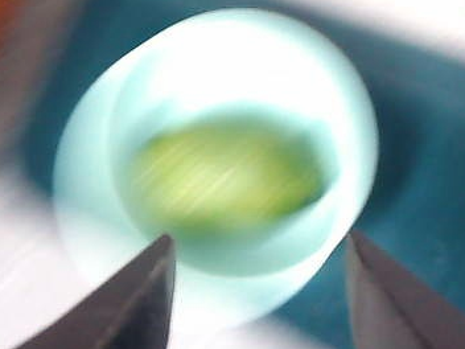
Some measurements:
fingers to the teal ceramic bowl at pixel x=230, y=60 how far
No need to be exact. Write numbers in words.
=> fifteen centimetres
